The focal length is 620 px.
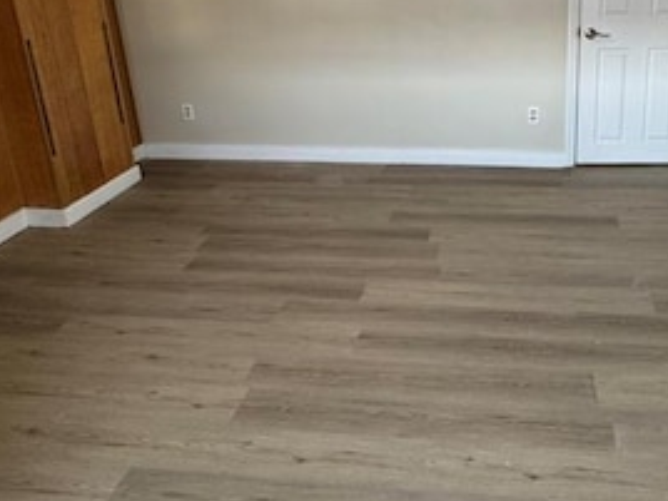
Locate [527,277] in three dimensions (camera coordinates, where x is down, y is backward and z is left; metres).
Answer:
(0.12, -2.82, -0.90)

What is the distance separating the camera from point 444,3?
362 centimetres

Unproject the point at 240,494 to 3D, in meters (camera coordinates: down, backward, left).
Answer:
(0.67, -2.06, 0.24)

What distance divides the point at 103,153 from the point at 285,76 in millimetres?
1201

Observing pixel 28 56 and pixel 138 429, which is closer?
pixel 138 429

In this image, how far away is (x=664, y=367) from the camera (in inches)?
86.8

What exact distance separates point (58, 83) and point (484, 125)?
8.26ft

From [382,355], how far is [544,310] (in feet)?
2.32

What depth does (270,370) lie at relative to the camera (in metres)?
2.54

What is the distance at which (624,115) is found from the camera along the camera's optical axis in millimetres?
3632

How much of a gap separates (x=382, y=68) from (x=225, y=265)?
5.42 ft

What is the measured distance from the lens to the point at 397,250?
3.21 metres

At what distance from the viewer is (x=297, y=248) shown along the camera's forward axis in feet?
11.1

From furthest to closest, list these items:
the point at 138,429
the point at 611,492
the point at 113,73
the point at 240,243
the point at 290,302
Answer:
the point at 113,73
the point at 240,243
the point at 290,302
the point at 138,429
the point at 611,492

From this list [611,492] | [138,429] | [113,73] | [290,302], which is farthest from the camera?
[113,73]

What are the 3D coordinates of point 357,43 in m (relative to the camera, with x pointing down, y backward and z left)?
(-1.37, -3.93, -0.16)

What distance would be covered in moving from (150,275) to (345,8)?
1.96 metres

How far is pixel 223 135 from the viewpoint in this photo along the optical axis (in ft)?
15.0

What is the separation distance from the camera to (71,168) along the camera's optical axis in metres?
3.84

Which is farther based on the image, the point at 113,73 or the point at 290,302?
the point at 113,73

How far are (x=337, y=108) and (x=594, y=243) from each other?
2.00 m

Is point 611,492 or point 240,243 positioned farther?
point 240,243

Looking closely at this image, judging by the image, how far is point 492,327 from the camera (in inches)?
100
